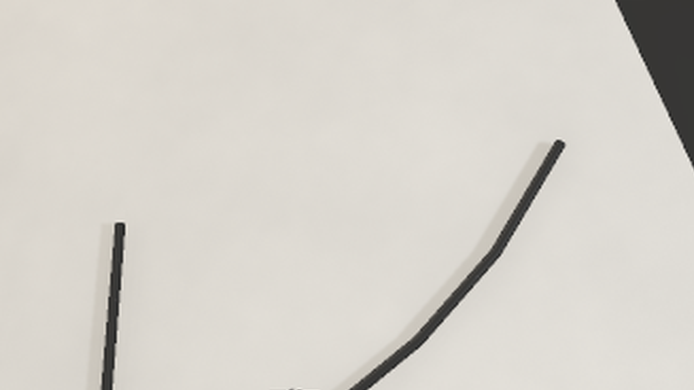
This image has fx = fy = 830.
How far back from the lens is point <90, 338>?
a: 0.49 meters
b: 0.69 meters
c: 0.34 meters
-> c
quick check: point <635, 357> or point <376, 128> closer to cam?
a: point <635, 357>
b: point <376, 128>
-> a
How far away does point <5, 242> sit from the point where this was shot?
a: 0.37 meters
b: 0.22 meters
-> a
How far does point <22, 263> lie from the point of view of this shot?
a: 0.23 meters
b: 0.15 meters
c: 0.36 meters
-> c
For this image, determine the depth of point <648, 22>.
a: 0.18 meters
b: 0.37 meters
c: 0.09 meters
-> b
Judging from the image, how far is point <90, 338> from point <648, 22>?
a: 0.04 meters
b: 0.07 meters
c: 0.28 meters
d: 0.14 meters
-> c
